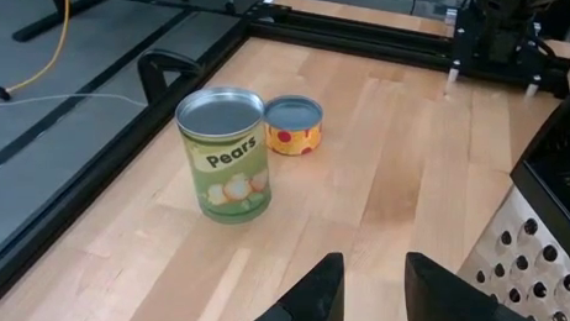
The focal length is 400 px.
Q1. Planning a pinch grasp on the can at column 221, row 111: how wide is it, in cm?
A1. 5.8 centimeters

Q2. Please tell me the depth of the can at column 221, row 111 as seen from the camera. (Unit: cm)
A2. 31.0 centimeters

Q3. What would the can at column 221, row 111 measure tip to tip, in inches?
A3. 4.5 inches

